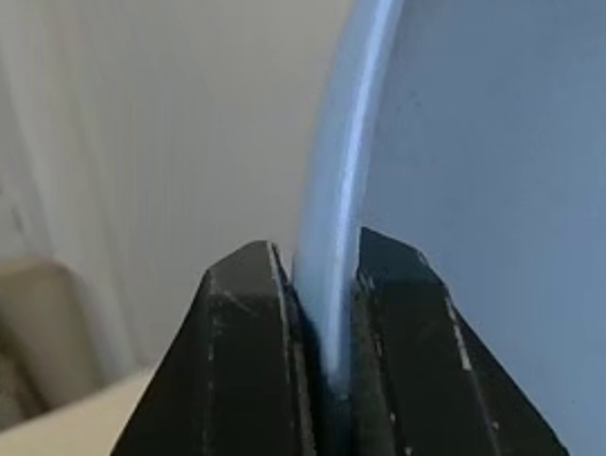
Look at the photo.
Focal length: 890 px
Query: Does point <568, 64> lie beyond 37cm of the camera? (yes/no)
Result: No
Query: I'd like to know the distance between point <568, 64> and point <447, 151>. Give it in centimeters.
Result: 3.7cm
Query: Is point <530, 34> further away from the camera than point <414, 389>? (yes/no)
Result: Yes
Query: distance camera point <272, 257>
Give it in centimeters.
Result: 8.3cm
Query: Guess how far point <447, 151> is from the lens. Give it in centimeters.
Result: 12.5cm
